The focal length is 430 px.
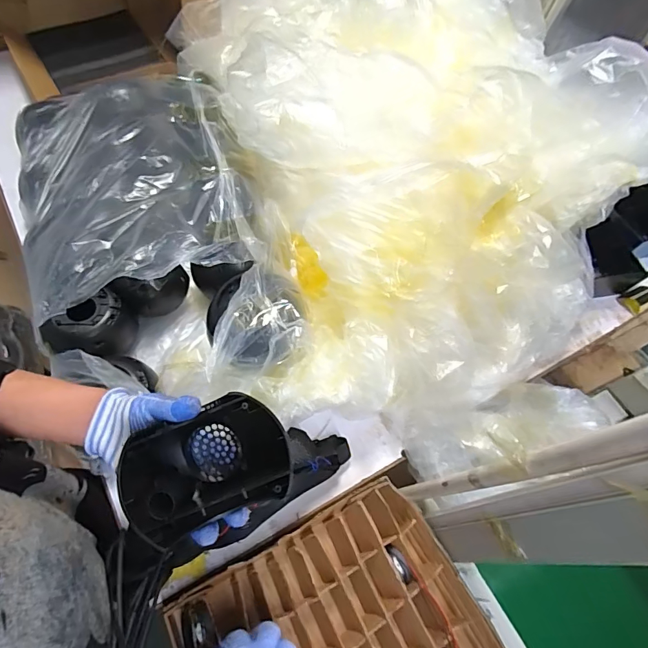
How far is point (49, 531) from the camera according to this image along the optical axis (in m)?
0.308

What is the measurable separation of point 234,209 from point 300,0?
1.784ft

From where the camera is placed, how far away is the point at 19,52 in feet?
2.754

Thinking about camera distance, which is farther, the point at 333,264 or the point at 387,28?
the point at 387,28

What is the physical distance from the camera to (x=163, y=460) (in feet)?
1.167

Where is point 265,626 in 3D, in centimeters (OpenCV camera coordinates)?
(-6.1, 30.1, 42.2)

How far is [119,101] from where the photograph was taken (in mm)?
716

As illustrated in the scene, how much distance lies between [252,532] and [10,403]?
32.3 cm

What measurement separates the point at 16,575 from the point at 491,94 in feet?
2.137

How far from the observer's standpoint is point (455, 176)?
0.477 metres

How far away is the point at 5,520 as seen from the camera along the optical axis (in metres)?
0.270

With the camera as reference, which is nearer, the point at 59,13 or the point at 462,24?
the point at 462,24

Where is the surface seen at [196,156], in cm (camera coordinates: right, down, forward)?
(-20.5, -26.5, 65.6)

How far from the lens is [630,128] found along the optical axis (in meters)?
0.581

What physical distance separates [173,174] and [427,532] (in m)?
0.607

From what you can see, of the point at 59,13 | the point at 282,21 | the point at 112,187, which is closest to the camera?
the point at 112,187

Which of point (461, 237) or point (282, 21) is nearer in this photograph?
point (461, 237)

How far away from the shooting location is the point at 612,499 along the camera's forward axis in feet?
0.963

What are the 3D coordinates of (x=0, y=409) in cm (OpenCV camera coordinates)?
(-28.3, 7.4, 34.0)

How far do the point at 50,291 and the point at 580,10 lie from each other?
0.965 meters

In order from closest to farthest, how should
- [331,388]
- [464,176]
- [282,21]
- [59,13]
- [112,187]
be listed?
[464,176] → [331,388] → [112,187] → [282,21] → [59,13]

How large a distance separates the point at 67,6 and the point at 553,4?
102.3 centimetres

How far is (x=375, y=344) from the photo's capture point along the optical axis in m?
0.534
